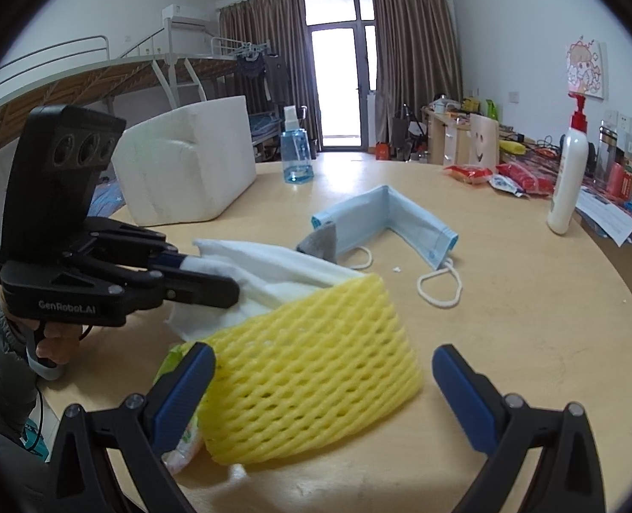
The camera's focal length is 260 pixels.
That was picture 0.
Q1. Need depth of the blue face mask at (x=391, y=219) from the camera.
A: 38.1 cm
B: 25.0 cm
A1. B

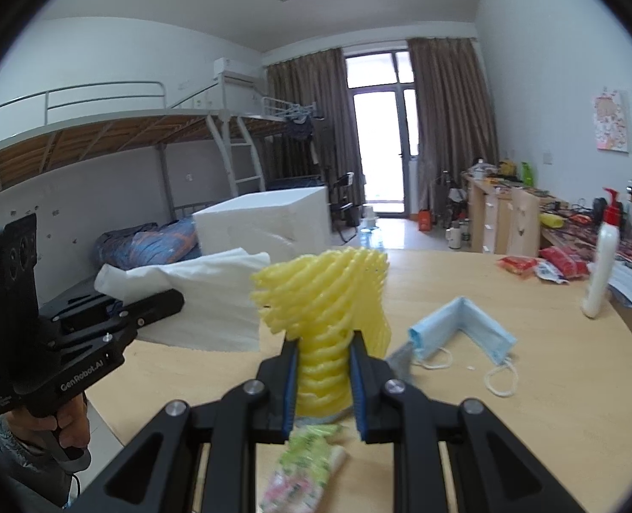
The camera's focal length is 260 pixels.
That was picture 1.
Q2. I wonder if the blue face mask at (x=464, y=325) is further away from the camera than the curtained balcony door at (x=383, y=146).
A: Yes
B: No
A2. B

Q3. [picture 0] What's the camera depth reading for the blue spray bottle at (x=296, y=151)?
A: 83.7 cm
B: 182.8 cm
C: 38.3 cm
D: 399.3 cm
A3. C

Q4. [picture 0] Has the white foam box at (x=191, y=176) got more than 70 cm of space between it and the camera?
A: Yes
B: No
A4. B

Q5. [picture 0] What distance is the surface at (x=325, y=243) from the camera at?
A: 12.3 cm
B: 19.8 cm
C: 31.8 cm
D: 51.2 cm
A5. B

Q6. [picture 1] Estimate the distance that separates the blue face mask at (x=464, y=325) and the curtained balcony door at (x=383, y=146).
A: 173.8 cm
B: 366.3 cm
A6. B

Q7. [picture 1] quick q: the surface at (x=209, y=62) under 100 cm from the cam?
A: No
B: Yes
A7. A

